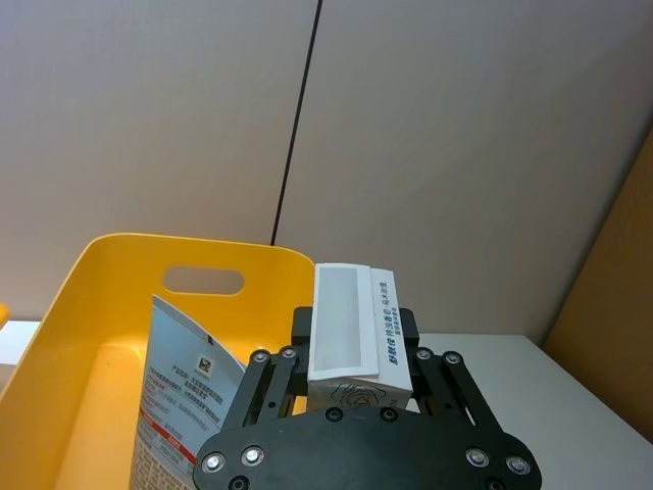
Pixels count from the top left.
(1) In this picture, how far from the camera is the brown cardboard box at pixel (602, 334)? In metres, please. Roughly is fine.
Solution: Depth: 0.54 meters.
